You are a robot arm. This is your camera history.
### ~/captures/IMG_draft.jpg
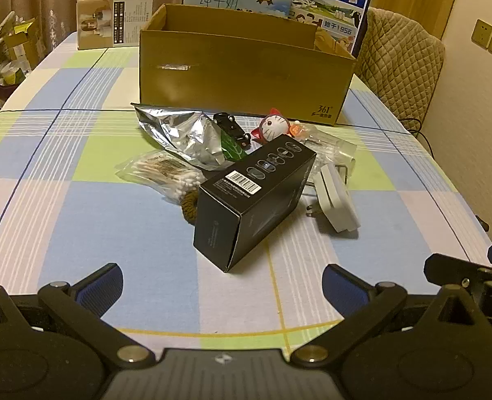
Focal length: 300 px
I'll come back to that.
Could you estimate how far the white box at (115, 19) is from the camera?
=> 0.563 m
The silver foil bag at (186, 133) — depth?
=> 0.366 m
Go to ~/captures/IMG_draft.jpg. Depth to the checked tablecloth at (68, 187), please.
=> 0.306 m
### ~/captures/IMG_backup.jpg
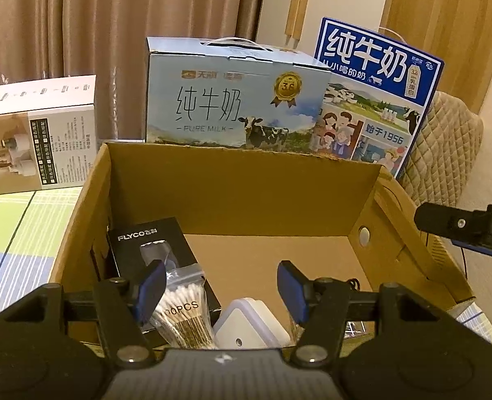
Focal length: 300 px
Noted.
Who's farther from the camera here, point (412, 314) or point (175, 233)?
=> point (175, 233)
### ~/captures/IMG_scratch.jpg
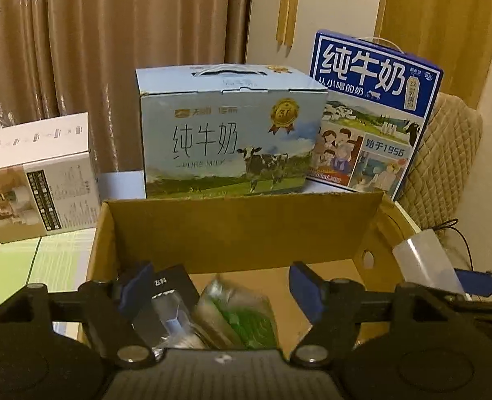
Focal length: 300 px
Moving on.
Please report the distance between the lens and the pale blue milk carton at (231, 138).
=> 0.414 m
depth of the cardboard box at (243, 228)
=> 0.343 m
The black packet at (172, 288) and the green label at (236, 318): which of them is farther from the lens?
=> the black packet
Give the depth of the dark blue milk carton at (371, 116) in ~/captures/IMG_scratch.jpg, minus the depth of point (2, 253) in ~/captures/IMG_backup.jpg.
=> 0.195 m
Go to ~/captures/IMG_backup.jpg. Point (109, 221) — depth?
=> 0.312 m
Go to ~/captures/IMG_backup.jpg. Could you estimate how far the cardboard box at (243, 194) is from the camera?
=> 0.352 m
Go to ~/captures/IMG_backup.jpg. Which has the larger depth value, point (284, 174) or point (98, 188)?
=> point (284, 174)
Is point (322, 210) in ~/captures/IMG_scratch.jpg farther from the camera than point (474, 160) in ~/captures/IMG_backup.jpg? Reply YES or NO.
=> NO
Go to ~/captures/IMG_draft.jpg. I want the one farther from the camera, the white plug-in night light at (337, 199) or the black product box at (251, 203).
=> the white plug-in night light
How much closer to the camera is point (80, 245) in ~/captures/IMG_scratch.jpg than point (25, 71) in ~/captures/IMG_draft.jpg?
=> 0.488 m
